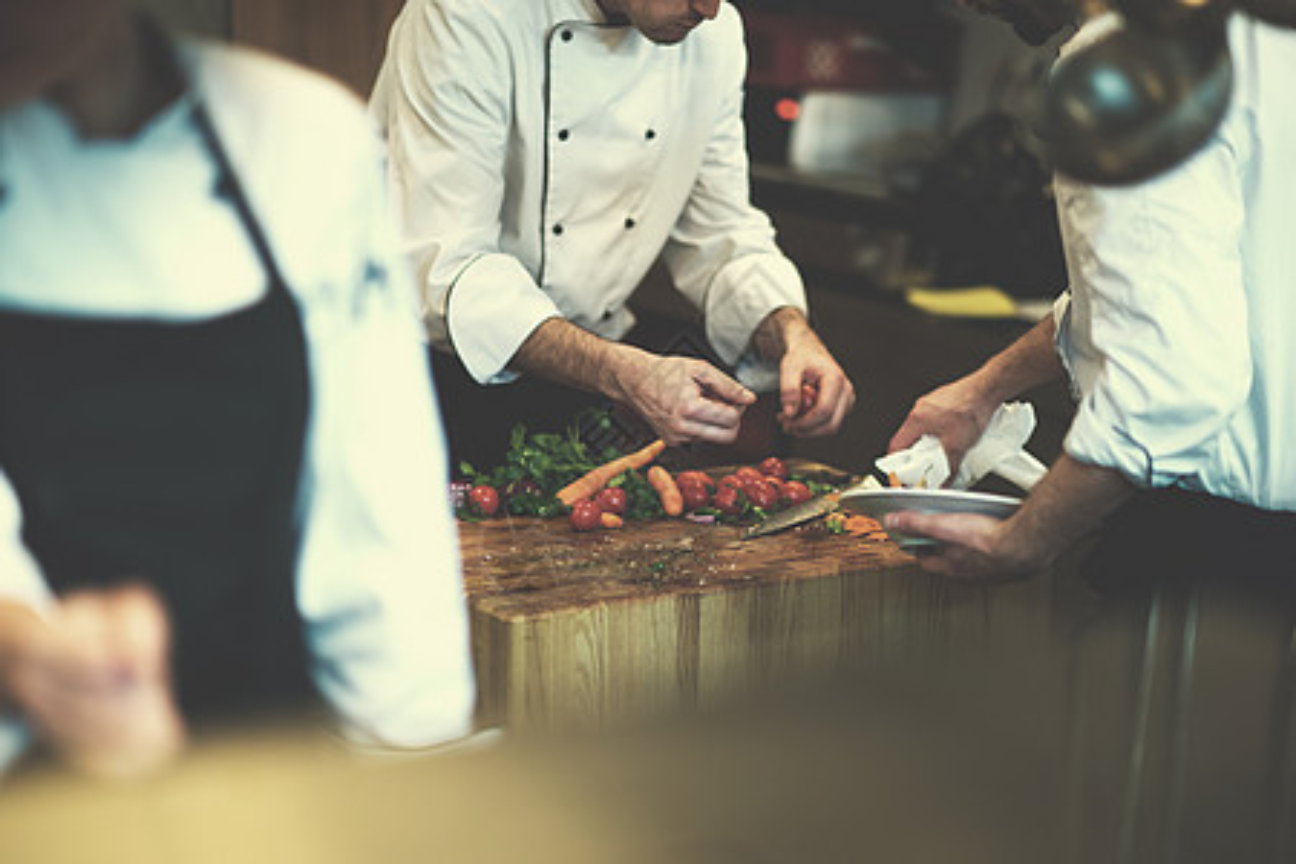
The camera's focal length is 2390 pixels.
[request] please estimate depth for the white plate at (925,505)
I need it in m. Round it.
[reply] Approximately 2.81 m.
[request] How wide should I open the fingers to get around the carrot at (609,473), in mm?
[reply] Approximately 21 mm.
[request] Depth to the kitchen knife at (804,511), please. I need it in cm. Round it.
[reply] Approximately 315 cm.
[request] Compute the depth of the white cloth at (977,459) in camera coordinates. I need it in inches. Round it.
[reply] Approximately 127 in.
